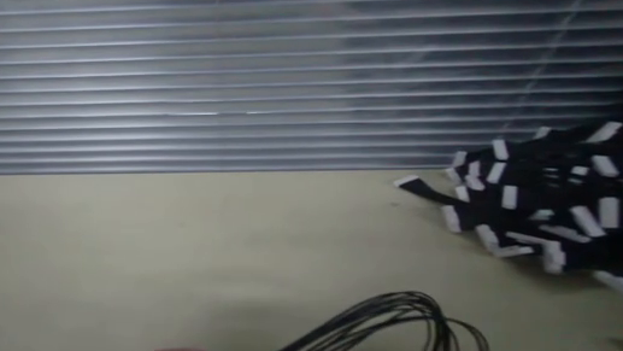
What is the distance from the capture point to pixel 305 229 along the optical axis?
393 millimetres

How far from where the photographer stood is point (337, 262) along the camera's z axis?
353 mm

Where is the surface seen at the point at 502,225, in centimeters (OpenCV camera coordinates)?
(16.0, 5.9, 41.2)

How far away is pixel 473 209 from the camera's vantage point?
0.44 meters

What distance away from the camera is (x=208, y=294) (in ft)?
0.94

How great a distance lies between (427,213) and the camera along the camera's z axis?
0.45 meters

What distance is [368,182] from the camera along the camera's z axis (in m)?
0.50

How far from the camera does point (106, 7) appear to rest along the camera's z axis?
0.41 metres

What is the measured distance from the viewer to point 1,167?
0.43 meters

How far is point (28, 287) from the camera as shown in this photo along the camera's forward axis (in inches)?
10.18

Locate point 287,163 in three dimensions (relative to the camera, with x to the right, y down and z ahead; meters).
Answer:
(-0.035, -0.021, 0.516)

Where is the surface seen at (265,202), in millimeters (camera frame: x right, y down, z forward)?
(-52, 40, 430)
